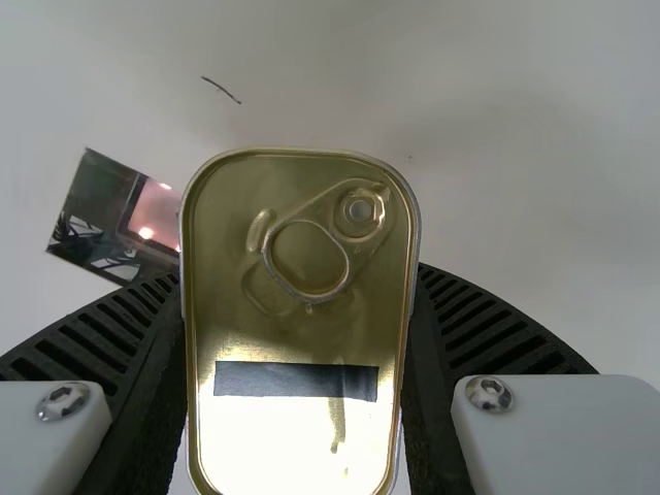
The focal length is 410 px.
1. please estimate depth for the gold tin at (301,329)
Estimated at 0.093 m.
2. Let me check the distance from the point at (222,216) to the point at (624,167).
Just about 0.211 m.
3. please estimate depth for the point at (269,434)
I'd say 0.095 m.
